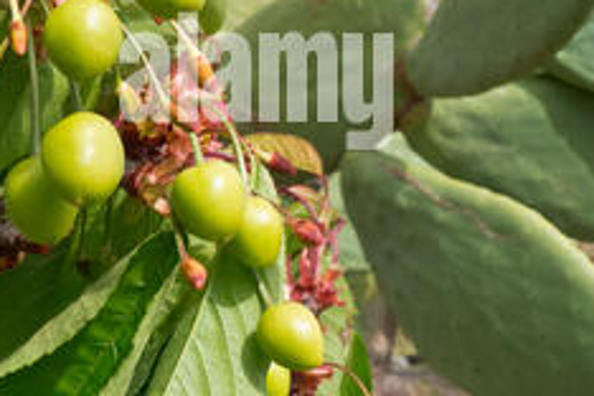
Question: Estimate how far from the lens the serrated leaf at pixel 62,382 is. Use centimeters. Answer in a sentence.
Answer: The serrated leaf at pixel 62,382 sits 29.9 centimeters from the camera.

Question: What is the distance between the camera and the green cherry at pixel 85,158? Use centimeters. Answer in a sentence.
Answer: The depth of the green cherry at pixel 85,158 is 27.0 centimeters.

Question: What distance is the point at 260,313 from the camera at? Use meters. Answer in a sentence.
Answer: The z-distance from the camera to the point at 260,313 is 0.298 meters.

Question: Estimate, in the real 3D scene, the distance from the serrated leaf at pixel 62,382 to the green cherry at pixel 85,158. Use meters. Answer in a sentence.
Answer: The vector from the serrated leaf at pixel 62,382 to the green cherry at pixel 85,158 has a length of 0.051 meters.

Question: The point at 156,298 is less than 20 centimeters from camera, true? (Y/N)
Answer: N.

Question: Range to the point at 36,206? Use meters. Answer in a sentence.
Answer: The point at 36,206 appears at a camera distance of 0.278 meters.

